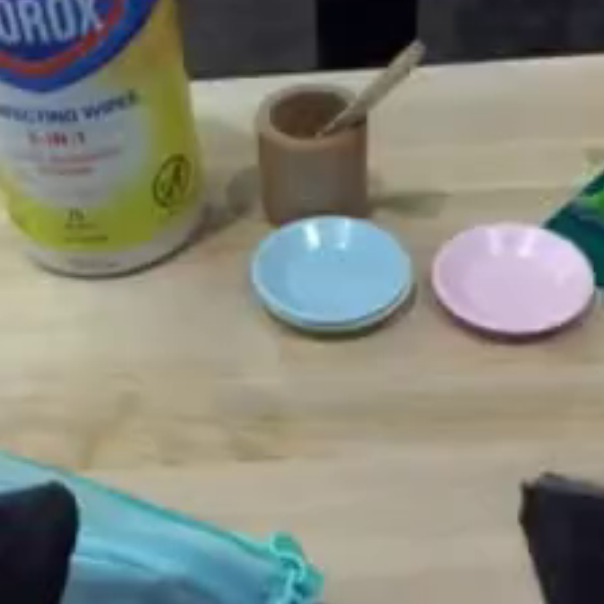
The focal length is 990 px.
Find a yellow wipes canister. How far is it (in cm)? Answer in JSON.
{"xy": [60, 25], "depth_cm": 41.1}
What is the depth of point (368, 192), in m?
0.555
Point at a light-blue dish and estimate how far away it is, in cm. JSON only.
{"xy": [330, 268], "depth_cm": 50.2}
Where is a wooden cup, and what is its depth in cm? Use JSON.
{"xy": [314, 165], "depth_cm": 50.1}
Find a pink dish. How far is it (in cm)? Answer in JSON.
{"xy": [510, 273], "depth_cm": 49.9}
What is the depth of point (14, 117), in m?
0.447
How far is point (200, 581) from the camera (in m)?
0.304
